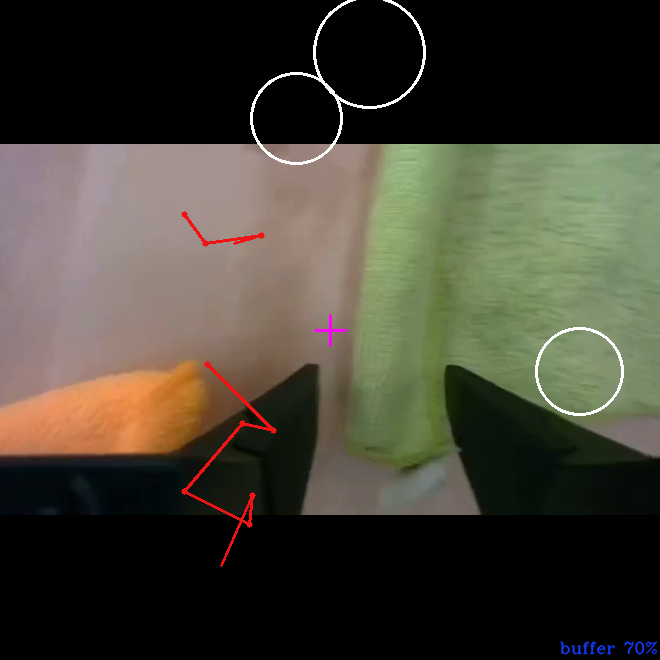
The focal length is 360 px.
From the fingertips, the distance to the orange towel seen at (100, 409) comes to 7.5 cm.
